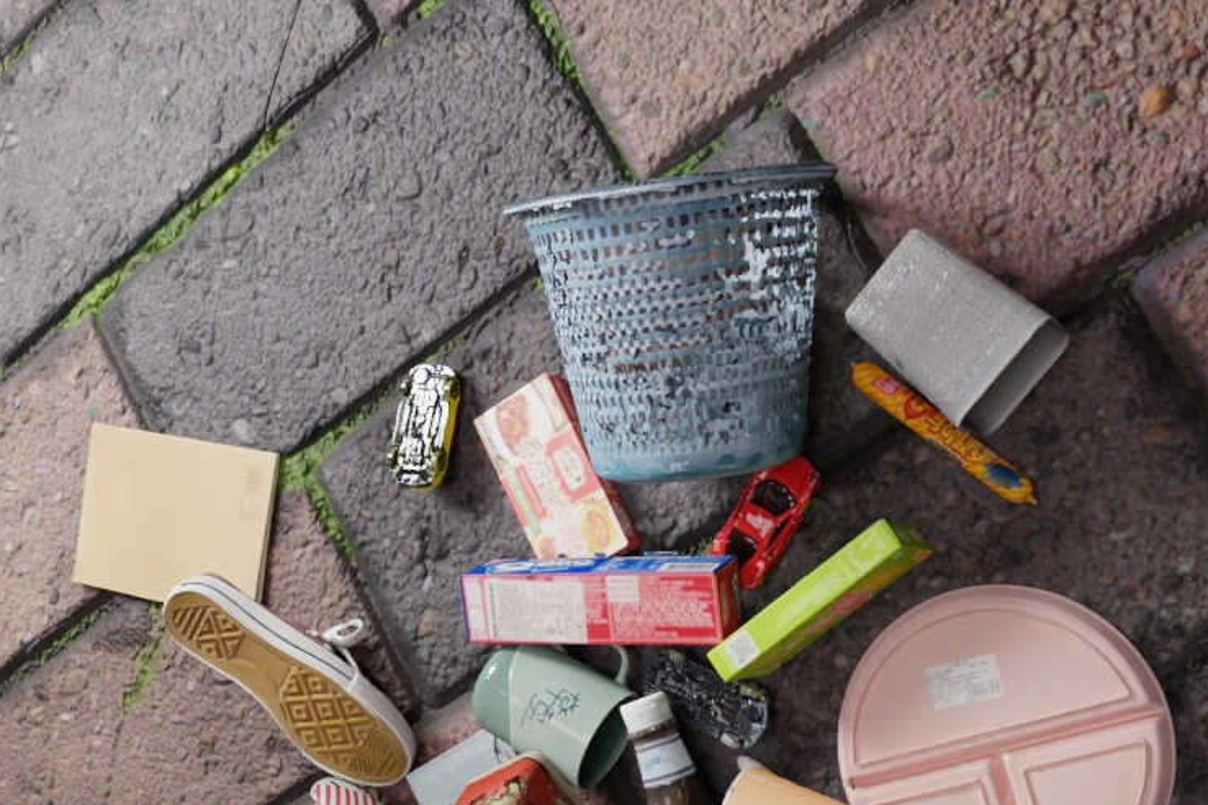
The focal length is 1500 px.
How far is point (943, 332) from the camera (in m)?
0.960
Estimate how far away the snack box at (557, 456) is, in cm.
116.7
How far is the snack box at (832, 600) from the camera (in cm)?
104.9
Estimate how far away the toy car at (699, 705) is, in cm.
111.5
